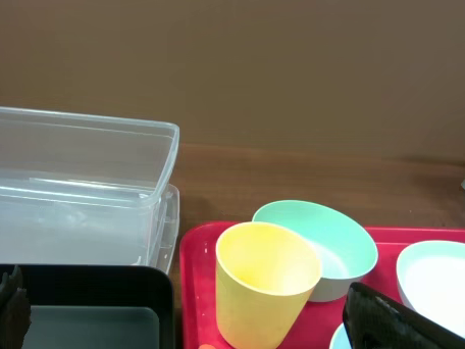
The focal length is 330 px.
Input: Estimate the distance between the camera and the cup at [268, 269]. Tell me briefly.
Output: 0.282 m or so.
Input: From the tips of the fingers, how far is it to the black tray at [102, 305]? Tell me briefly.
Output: 0.222 m.
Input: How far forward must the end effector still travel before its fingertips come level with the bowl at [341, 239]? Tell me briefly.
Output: Estimated 0.233 m.
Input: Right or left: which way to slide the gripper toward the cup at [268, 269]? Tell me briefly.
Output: From what I can see, right.
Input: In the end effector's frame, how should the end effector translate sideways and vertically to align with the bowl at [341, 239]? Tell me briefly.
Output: Shift 0.174 m right and 0.146 m down.
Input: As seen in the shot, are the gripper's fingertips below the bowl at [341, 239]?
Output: Yes.
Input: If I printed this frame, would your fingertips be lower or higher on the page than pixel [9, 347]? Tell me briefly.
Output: The fingertips are higher in the frame.
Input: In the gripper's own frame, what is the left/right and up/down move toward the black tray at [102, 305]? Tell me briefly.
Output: Shift 0.073 m left and 0.153 m down.
